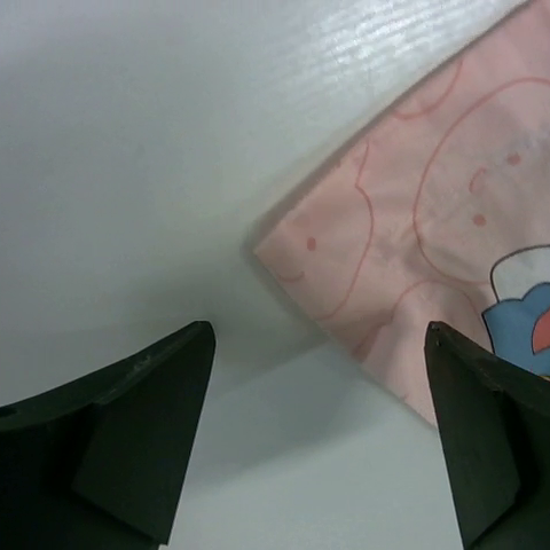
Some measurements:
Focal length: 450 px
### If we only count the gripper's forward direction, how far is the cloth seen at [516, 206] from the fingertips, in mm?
28 mm

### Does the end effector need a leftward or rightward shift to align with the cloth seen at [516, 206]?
right

